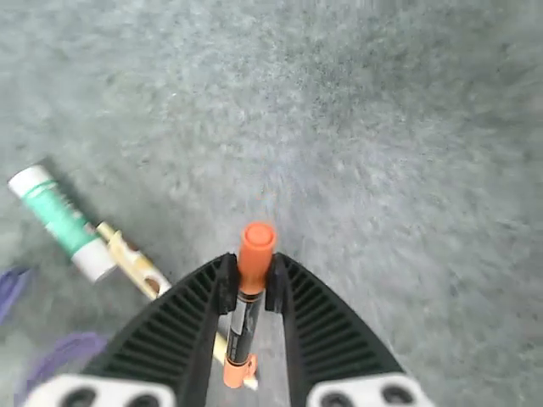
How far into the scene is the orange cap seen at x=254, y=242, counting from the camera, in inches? 4.8 in.
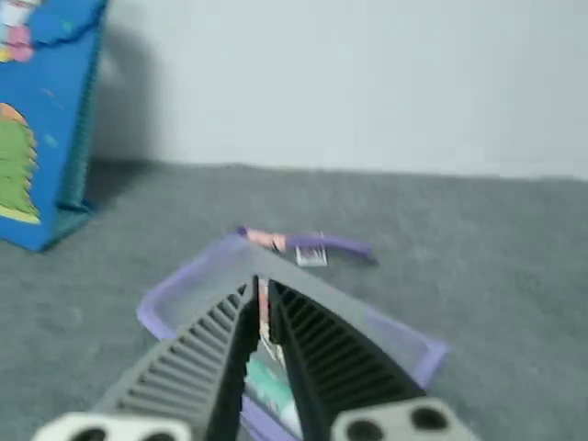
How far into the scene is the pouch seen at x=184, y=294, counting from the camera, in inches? 14.6 in.
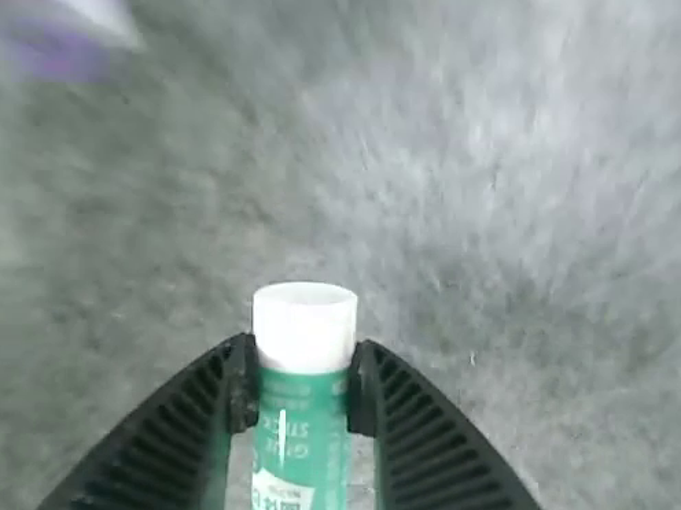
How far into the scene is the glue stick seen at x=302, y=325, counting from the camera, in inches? 4.7 in.
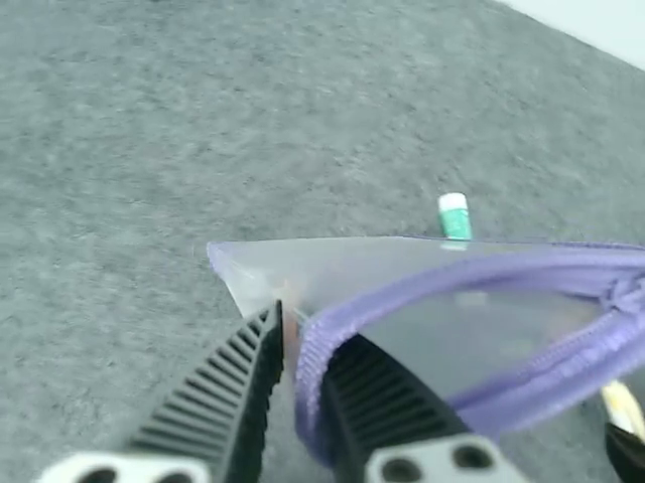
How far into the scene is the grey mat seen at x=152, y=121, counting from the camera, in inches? 13.2 in.
